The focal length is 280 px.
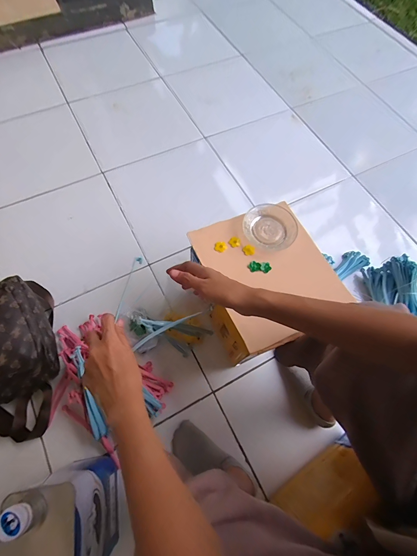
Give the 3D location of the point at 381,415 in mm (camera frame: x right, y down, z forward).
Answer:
(227, 180, 365)

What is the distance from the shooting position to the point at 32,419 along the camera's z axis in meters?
0.658

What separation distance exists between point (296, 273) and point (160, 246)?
2.249 feet

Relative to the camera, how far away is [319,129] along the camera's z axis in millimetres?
1444

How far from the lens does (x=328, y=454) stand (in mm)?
591

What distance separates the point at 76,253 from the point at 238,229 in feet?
1.988

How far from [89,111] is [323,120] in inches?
42.56

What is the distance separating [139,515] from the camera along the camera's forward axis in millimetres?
253

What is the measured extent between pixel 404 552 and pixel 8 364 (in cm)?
70.0

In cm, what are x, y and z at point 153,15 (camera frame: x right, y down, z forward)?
(-25.2, -120.6, 128.0)

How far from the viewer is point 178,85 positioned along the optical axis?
1.343 meters

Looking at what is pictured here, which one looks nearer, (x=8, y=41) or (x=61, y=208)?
(x=61, y=208)

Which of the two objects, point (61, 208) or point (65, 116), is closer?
point (61, 208)

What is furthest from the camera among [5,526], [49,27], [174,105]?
[49,27]

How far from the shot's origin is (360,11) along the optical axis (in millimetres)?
1391

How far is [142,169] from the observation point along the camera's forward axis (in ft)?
3.185

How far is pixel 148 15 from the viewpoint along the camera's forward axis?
49.90 inches

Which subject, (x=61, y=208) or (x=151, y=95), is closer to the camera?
(x=61, y=208)

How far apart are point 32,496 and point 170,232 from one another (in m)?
0.860

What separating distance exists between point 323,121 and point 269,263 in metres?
1.187

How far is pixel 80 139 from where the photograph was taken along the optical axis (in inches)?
37.90

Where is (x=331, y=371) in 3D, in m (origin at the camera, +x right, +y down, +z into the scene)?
(0.178, 0.135, 0.403)

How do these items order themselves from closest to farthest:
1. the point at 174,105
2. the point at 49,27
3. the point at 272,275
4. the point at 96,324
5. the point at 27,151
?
1. the point at 272,275
2. the point at 96,324
3. the point at 27,151
4. the point at 174,105
5. the point at 49,27
